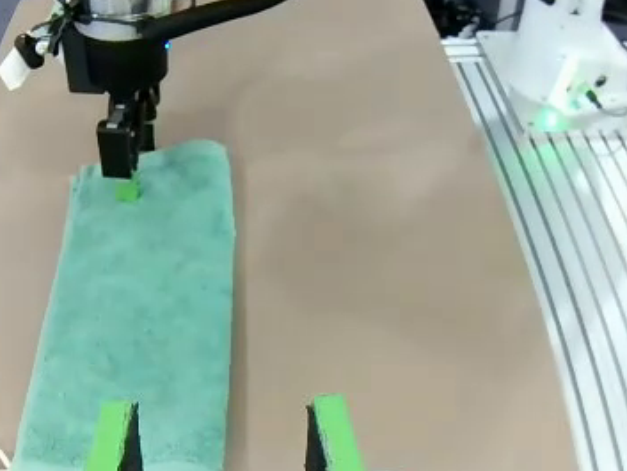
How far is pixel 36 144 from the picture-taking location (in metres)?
0.68

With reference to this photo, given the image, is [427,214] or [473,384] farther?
[427,214]

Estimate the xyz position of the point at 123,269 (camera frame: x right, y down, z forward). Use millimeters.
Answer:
(-170, 30, 561)

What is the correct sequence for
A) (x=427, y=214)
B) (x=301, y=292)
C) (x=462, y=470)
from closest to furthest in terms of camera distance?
(x=462, y=470)
(x=301, y=292)
(x=427, y=214)

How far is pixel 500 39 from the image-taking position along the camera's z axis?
38.24 inches

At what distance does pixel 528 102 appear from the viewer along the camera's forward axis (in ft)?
2.91

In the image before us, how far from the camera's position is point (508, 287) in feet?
1.82

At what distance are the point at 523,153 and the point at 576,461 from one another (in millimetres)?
486

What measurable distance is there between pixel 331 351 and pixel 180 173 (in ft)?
0.80

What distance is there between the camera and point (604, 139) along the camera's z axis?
0.86m

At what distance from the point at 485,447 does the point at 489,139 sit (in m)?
0.50

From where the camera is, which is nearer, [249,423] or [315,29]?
[249,423]

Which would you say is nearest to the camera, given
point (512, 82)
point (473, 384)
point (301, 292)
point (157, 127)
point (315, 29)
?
point (473, 384)

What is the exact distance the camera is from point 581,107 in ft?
2.85

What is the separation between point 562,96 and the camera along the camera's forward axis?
0.86m

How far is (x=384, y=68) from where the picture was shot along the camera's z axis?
744mm

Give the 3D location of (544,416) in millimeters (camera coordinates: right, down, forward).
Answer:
(187, 140, 478)

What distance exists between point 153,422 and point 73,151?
0.34m

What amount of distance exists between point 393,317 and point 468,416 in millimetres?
106

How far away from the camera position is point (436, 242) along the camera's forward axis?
58.5 centimetres

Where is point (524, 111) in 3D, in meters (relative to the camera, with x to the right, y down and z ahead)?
(0.304, -0.177, 0.879)

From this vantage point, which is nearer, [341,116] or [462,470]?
[462,470]

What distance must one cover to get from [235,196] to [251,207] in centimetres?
2.3
